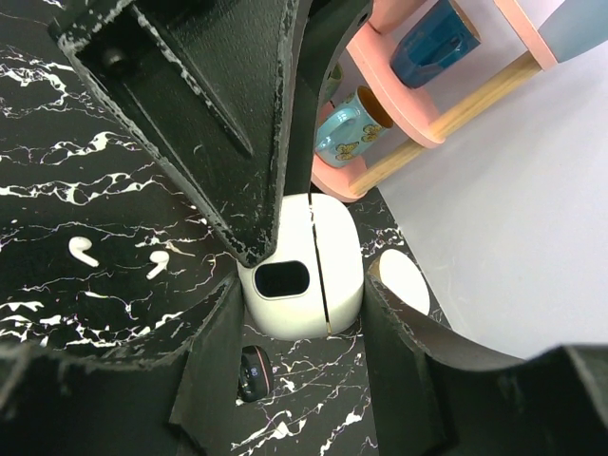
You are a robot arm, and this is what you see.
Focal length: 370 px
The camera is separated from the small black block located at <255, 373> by 37.4cm.
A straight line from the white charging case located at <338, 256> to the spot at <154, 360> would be 7.3cm long.
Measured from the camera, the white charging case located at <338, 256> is 12.7cm away.
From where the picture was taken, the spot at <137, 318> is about 34.5cm away.
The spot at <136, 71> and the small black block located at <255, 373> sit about 32.6cm from each other.
